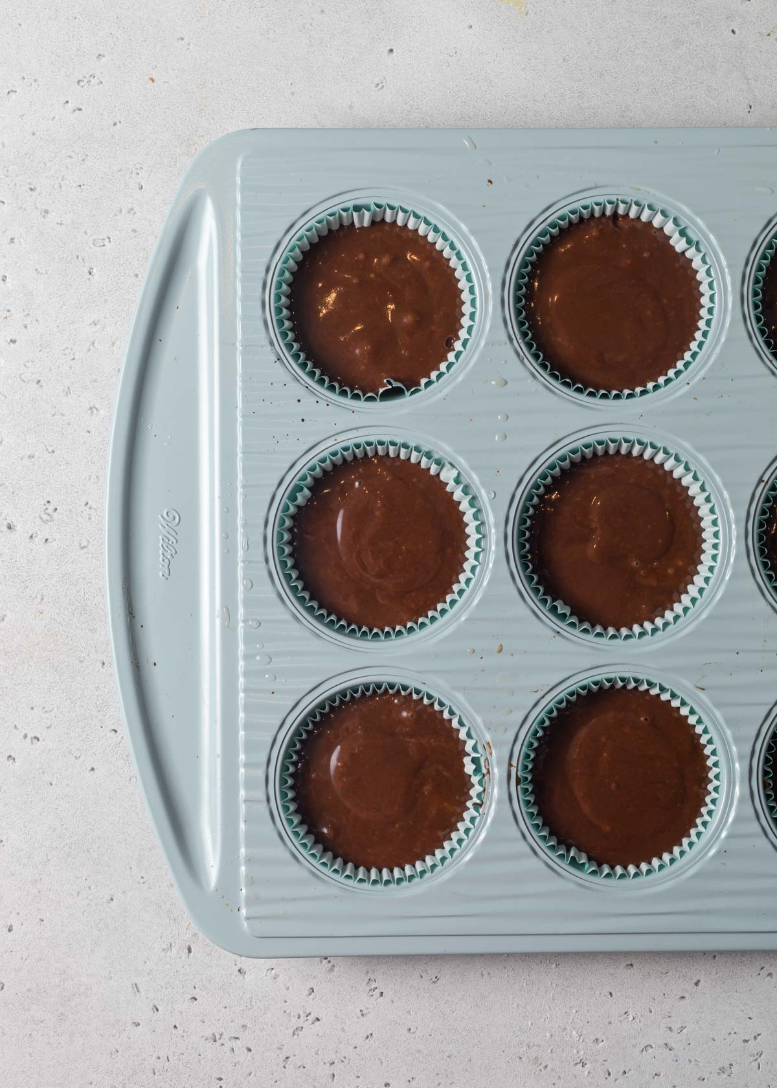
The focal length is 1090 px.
The teal striped cupcake liner at (x=360, y=453): how wide?
[A] 12.6 cm
[B] 6.8 cm
-> B
How much jaw opening does the chocolate cupcake batter at (x=619, y=777) require?
[A] 5.7 cm
[B] 3.5 cm
[C] 1.3 cm
[D] 2.1 cm
-> A
open gripper how much for the cupcake liner at (x=678, y=244)?
[A] 4.0 cm
[B] 11.1 cm
[C] 6.6 cm
-> C
